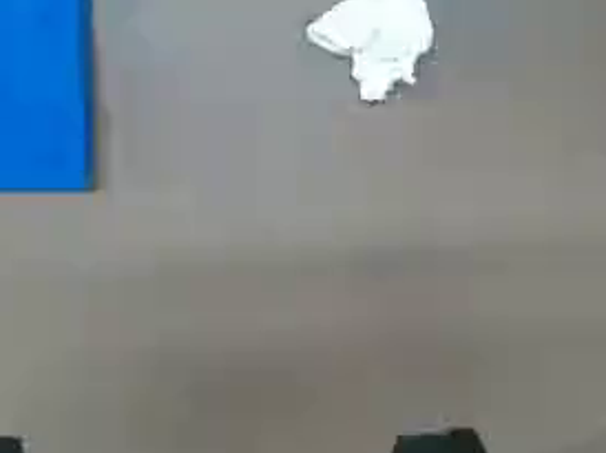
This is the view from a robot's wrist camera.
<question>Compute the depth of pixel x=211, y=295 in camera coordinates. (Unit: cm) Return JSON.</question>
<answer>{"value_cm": 63}</answer>
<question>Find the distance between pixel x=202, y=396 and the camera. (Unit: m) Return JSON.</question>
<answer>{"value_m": 0.64}</answer>
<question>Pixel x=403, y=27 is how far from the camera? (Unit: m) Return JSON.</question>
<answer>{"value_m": 0.61}</answer>
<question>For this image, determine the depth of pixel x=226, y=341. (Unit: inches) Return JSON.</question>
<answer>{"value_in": 25}</answer>
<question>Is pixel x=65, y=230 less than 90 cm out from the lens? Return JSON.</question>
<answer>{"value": true}</answer>
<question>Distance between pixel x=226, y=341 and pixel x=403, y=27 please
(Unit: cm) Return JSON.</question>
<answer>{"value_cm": 26}</answer>
